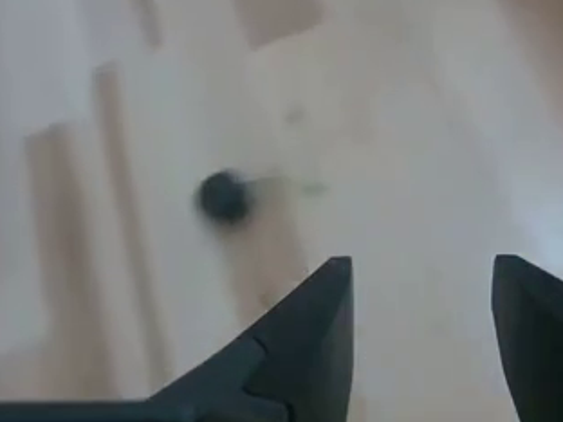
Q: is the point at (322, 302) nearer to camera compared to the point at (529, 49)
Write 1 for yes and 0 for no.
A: 1
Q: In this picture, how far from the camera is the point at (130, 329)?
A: 28.7 cm
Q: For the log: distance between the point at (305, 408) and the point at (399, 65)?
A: 25.8 cm
